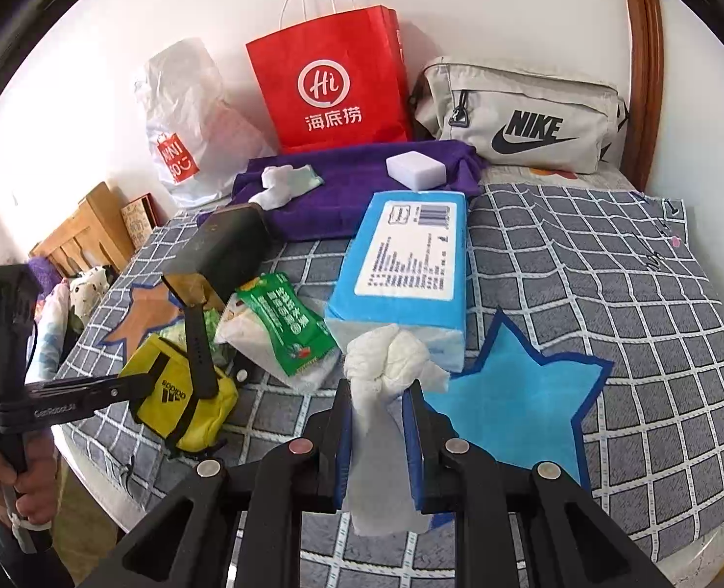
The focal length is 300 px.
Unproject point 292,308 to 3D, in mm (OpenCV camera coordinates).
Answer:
(-61, 12, 261)

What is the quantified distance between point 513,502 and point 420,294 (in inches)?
5.54

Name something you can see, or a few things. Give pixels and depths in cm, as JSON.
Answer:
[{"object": "purple towel", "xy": [352, 174], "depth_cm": 45.2}, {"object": "white glove", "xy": [285, 183], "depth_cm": 41.5}, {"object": "grey Nike bag", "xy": [519, 116], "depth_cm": 34.8}, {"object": "blue star", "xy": [514, 399], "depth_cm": 17.5}, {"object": "white sponge", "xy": [417, 171], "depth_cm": 36.2}, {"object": "red bag", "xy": [333, 76], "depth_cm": 38.1}]

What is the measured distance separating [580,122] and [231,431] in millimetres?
589

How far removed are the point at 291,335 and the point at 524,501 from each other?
213mm

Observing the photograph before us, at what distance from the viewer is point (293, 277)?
317mm

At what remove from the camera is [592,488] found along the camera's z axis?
0.388 ft

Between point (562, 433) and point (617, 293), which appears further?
point (617, 293)

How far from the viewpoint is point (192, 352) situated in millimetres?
232

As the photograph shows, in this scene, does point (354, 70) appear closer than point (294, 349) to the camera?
No

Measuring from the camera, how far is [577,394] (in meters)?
0.158

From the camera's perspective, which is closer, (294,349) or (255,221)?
(294,349)

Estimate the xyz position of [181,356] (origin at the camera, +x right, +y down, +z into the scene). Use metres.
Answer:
(-0.155, 0.051, 0.221)

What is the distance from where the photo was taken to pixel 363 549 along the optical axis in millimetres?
132

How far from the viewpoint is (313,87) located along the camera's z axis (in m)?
0.401

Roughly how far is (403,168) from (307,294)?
22.0 centimetres

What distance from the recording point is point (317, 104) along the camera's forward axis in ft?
1.384

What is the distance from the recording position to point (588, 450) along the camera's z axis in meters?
0.134
